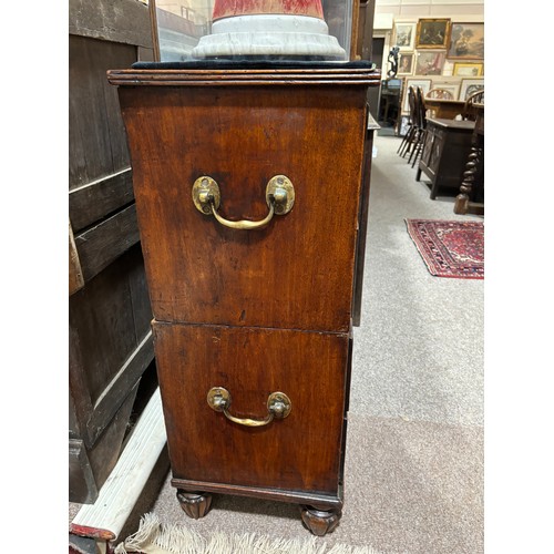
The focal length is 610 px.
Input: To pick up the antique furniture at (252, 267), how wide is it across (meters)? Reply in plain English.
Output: I'd put it at 0.42 m.
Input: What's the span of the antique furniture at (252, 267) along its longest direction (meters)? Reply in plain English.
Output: Roughly 0.88 m.
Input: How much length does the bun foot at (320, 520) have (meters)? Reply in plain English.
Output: Estimated 0.09 m.
